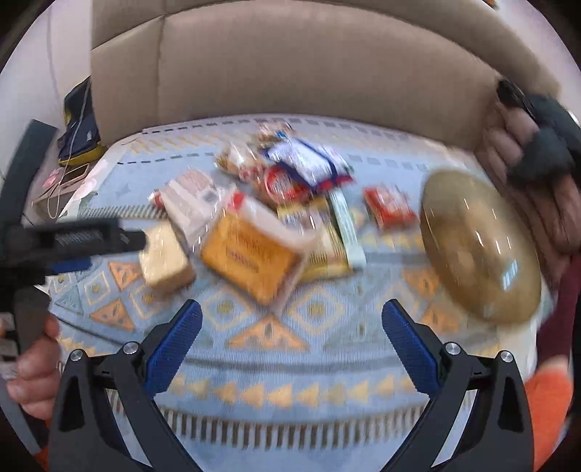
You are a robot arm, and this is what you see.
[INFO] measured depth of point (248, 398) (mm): 183
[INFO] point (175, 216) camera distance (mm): 286
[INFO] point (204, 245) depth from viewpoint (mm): 258
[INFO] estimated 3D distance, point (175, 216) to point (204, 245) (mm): 76
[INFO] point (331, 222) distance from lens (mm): 274
